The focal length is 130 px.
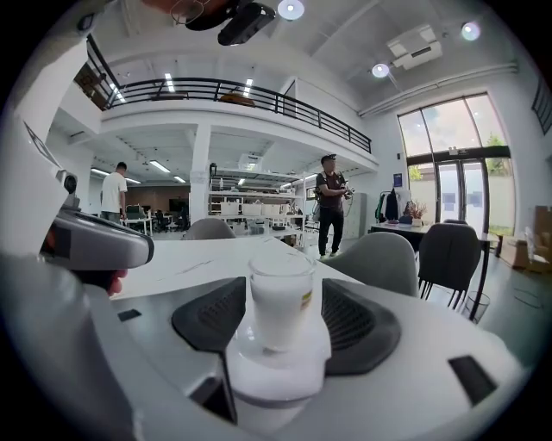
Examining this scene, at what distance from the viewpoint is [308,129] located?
2633mm

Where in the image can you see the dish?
(276, 393)

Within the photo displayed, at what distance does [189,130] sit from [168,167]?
3572 millimetres

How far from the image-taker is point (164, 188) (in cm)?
597.0

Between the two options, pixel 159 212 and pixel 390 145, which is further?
pixel 159 212

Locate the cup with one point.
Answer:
(279, 296)

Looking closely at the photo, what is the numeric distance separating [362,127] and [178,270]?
6.433 metres

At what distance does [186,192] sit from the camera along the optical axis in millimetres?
6543

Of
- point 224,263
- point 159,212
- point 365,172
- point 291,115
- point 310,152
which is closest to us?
point 224,263

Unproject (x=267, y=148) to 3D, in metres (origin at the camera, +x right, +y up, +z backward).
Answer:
(-0.283, 1.872, -3.242)

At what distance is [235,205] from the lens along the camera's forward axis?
236.7cm

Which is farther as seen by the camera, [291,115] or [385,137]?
[385,137]

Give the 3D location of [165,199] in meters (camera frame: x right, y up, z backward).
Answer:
(-6.502, 1.083, -6.061)

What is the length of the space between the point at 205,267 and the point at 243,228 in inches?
100.57

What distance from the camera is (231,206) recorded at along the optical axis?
7.699ft

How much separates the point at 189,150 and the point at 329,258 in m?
4.672

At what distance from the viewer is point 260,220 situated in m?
2.646

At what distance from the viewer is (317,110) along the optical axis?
2995mm

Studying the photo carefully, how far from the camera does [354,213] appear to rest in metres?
4.627
